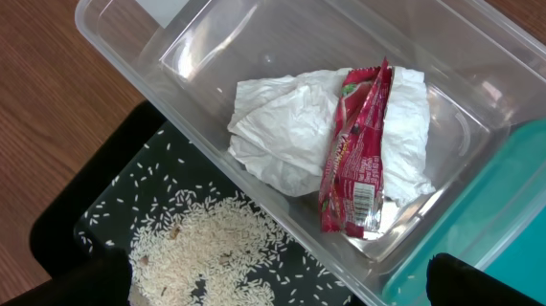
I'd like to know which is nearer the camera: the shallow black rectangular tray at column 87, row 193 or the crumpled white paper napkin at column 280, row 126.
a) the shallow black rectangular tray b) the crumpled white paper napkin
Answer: b
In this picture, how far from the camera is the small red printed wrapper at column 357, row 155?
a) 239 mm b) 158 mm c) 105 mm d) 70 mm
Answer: a
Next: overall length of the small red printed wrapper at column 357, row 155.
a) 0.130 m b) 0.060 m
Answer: a
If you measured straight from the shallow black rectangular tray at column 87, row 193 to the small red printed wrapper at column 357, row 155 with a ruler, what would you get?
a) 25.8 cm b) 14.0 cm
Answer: a
